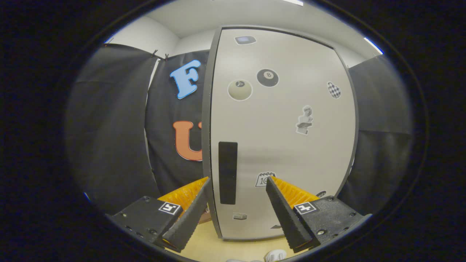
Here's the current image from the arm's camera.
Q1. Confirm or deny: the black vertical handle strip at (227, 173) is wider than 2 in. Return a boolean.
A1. false

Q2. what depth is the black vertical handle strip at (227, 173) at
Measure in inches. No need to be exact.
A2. ~8 in

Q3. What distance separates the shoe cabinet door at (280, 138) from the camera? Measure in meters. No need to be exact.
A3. ~0.21 m

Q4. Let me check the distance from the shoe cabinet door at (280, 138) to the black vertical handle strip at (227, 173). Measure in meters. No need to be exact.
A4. ~0.12 m

